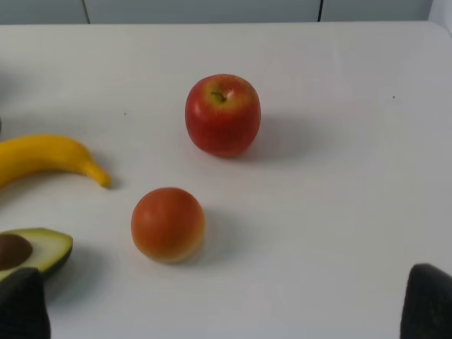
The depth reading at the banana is 46.0 cm.
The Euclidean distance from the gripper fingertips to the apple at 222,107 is 33.8 cm.
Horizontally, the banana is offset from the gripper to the left.
